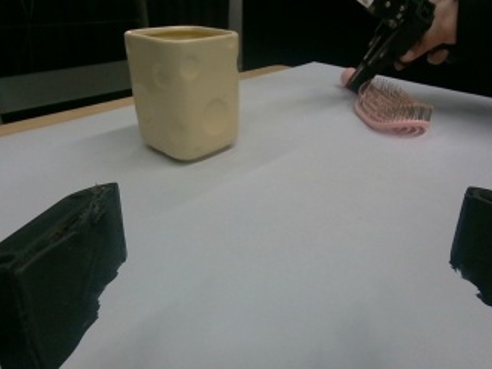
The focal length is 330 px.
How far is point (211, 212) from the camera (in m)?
0.25
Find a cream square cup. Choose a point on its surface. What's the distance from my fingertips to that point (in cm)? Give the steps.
Where the fingertips would meet: at (287, 204), depth ≈ 11.2 cm
Cream square cup: at (183, 57), depth ≈ 26.4 cm
Ahead = object depth - fingertip depth = 26.4 - 11.2 = 15.2 cm
Right of the fingertips ≈ -6.7 cm
Down from the fingertips ≈ -10.7 cm
Total distance = √(ahead² + right² + down²) = √(15.2² + (-6.7)² + (-10.7)²) = 19.8 cm
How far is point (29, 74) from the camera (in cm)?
144.0
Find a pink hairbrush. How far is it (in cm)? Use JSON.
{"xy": [389, 111], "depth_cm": 41.8}
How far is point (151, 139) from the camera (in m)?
0.33
